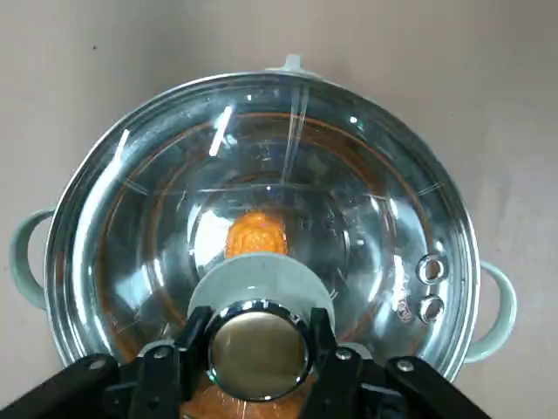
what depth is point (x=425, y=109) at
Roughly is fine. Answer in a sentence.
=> The estimated depth of point (x=425, y=109) from the camera is 303 mm.
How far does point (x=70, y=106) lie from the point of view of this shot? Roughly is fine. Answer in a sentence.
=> The camera's distance to point (x=70, y=106) comes out to 305 mm.
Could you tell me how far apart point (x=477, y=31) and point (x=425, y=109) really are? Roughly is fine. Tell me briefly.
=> Straight-line distance, point (x=477, y=31) to point (x=425, y=109): 77 mm.
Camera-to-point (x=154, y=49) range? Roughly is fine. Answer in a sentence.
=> Point (x=154, y=49) sits 297 mm from the camera.
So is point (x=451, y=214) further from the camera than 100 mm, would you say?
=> Yes.
